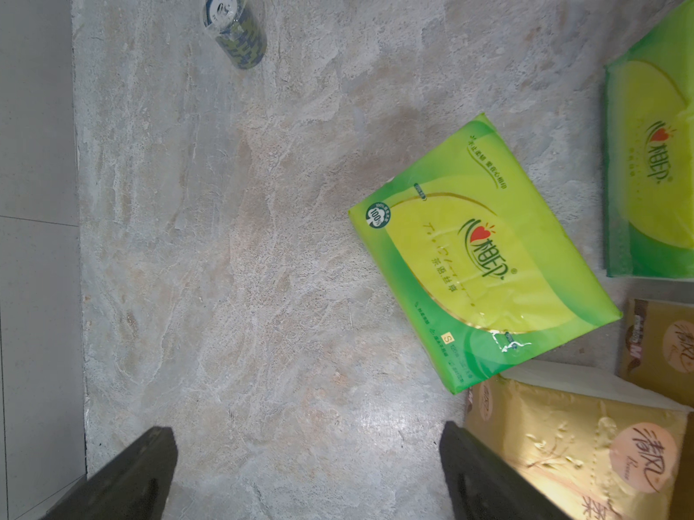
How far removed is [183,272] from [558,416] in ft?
1.022

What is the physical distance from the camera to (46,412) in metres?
0.302

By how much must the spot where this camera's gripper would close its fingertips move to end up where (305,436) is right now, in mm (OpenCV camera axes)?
(-28, 99, 168)

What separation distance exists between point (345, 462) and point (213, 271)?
0.681 feet

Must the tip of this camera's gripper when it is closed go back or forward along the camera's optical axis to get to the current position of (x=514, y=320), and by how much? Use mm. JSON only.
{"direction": "forward", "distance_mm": 83}

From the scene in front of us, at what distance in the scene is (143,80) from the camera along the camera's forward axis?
11.55 inches

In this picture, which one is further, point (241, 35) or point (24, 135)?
point (24, 135)

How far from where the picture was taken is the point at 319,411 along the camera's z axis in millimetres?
258

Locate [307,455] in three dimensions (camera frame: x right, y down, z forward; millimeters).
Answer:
(-38, 169, 259)

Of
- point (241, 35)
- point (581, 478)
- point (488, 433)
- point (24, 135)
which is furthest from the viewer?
point (24, 135)

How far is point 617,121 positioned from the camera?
0.210 metres

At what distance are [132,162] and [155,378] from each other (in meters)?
0.223

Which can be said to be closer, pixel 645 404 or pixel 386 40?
pixel 645 404

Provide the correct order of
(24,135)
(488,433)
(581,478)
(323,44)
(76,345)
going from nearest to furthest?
(581,478) < (488,433) < (323,44) < (24,135) < (76,345)

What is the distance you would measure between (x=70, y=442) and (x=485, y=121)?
1.775ft

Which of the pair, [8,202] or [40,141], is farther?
[40,141]

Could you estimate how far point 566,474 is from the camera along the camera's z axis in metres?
0.163

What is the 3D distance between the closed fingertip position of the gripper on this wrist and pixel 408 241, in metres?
0.123

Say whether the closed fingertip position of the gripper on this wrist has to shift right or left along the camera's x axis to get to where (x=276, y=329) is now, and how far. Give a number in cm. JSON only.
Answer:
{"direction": "left", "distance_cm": 5.6}

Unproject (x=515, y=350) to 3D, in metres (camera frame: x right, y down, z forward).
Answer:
(0.094, 0.049, 0.177)

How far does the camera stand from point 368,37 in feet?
0.843

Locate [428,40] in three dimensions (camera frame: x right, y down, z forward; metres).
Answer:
(0.063, -0.164, 0.250)

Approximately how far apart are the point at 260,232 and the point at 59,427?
355 mm

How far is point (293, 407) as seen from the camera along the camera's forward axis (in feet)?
0.860

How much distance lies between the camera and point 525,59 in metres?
0.239

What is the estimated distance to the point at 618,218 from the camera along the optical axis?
213 millimetres

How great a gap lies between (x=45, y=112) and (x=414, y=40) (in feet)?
1.370
